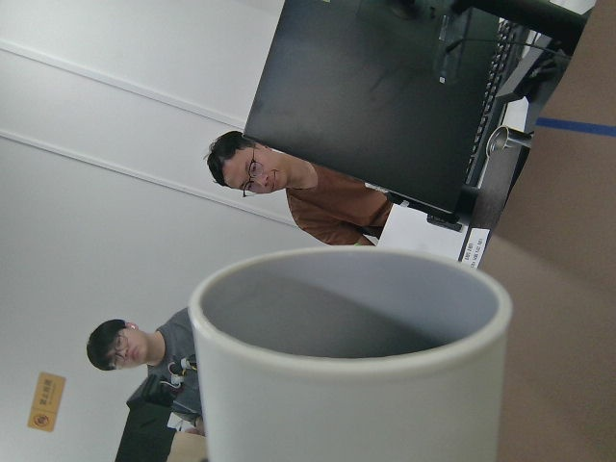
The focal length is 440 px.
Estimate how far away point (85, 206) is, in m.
2.40
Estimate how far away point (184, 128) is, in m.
2.36
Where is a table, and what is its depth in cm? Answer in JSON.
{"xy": [560, 221], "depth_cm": 47.3}
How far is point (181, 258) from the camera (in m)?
2.53
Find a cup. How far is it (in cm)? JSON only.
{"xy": [356, 386], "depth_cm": 8.5}
